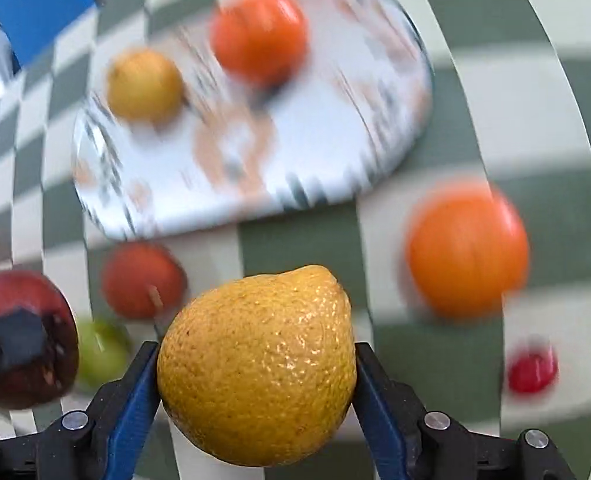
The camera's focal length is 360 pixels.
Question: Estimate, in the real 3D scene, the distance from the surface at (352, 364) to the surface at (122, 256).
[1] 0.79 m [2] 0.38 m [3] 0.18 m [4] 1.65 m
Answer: [3] 0.18 m

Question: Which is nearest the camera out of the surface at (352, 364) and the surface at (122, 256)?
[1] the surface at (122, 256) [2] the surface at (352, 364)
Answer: [2] the surface at (352, 364)

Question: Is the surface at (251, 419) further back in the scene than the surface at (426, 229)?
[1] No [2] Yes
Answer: [1] No

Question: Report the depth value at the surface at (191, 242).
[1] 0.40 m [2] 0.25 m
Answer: [2] 0.25 m

